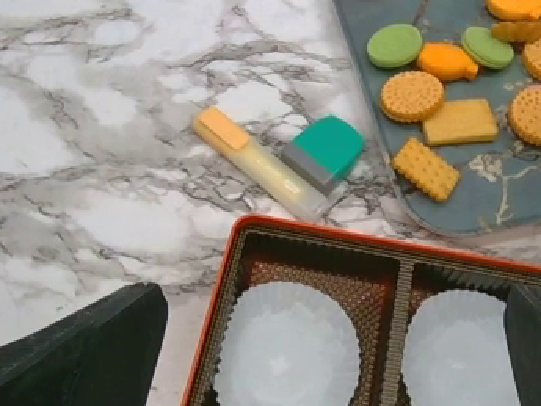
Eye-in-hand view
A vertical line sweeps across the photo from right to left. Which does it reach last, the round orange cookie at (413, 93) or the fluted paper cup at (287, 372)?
the fluted paper cup
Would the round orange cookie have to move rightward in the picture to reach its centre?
no
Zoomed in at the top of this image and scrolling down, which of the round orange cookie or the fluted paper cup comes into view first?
the round orange cookie
